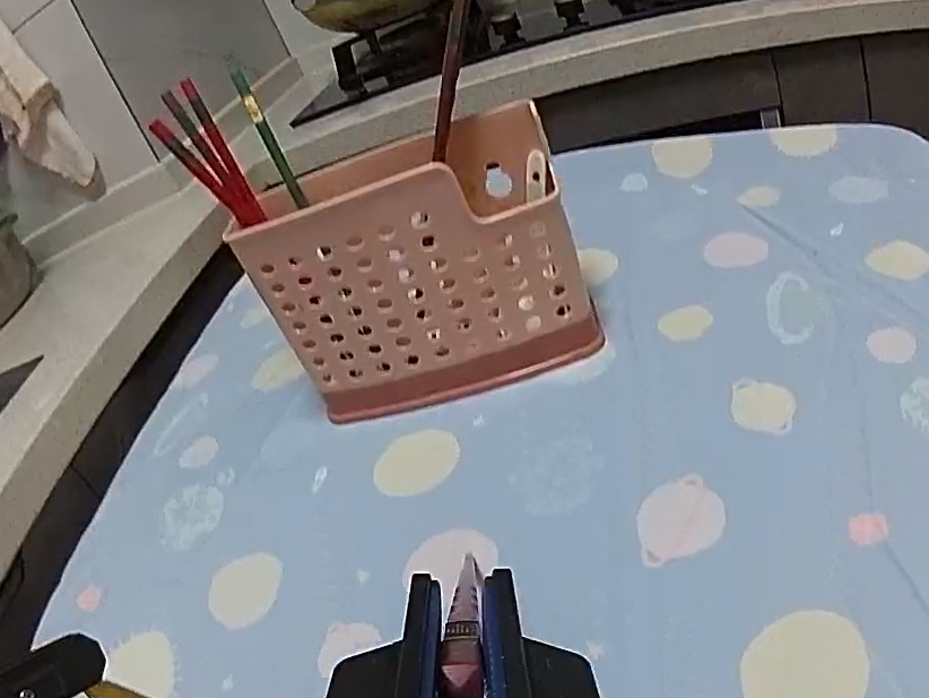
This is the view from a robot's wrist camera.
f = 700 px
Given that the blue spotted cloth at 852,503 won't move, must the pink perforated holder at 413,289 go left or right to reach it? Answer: Right.
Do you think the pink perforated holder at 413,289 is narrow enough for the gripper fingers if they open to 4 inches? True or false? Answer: False.
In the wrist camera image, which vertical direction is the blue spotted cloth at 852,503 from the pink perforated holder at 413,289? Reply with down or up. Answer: Down.
